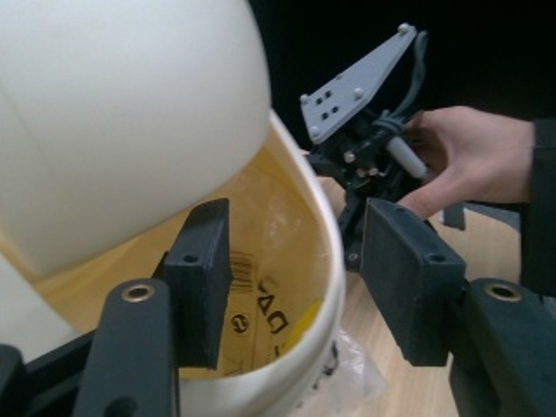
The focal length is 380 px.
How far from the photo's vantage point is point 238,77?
0.085 m

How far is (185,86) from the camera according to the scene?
71mm

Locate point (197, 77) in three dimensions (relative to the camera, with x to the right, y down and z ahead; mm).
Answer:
(-16, -26, 74)

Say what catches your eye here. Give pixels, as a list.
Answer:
- printed yellow packet [273, 301]
- cream tub [325, 287]

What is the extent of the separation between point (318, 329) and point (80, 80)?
85 millimetres

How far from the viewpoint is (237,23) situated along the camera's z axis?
8.5 cm

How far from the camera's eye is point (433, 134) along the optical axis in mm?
253

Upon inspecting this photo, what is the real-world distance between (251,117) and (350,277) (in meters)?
0.238

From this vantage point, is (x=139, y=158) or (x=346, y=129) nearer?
(x=139, y=158)

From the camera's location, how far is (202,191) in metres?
0.068

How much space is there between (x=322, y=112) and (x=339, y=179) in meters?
0.054

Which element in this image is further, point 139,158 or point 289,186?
point 289,186

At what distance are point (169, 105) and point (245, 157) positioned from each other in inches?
1.03

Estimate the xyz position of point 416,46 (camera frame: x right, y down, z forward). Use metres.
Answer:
(0.077, -0.091, 0.215)

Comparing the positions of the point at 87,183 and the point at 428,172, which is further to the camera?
the point at 428,172

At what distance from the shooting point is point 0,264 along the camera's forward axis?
0.203ft

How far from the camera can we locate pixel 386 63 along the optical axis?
228mm

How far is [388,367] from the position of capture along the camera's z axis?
0.827 ft
